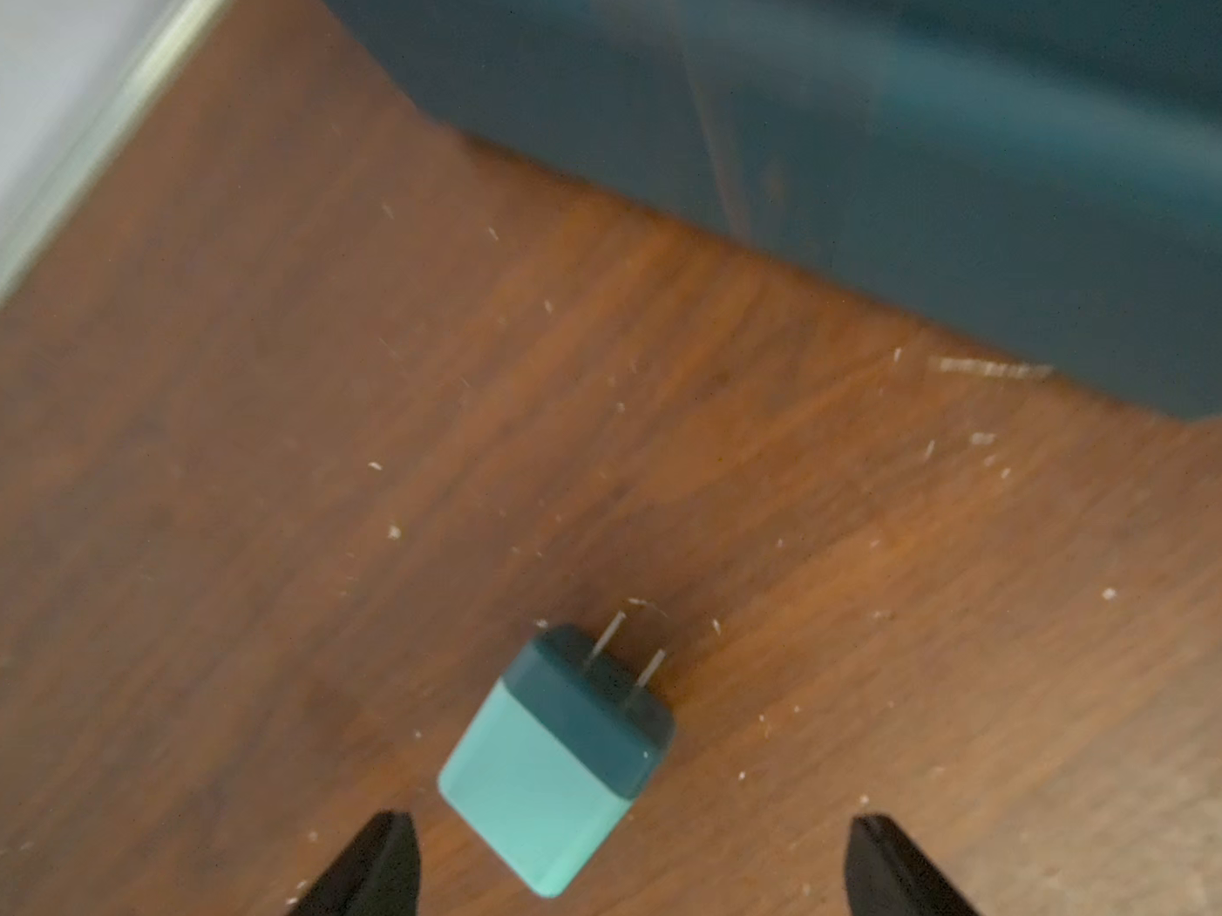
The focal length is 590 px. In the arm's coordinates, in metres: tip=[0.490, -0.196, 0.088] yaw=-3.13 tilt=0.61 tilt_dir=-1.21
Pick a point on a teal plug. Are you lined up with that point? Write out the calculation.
Teal plug: pixel (567, 738)
Spot straight below the gripper: (696, 708)
Gap right in the image ≈ -0.025 m
Gap up in the image ≈ -0.002 m
Image right, in the arm's axes = (cos(yaw), sin(yaw)) = (cos(-3.13), sin(-3.13)) = (-1.000, -0.012)
Image up, in the arm's axes = (-sin(yaw), cos(yaw)) = (0.012, -1.000)
Move = gap right × image right + gap up × image up = -0.025 × (-1.000, -0.012) + (-0.002) × (0.012, -1.000) = (0.025, 0.002) m
Goal = tip + move = (0.490, -0.196) + (0.025, 0.002) = (0.515, -0.194) m
Length of the move = √(0.025² + 0.002²) = 0.025 m
Lined up (within 0.02 m)? 0.025 ≥ 0.02, so no
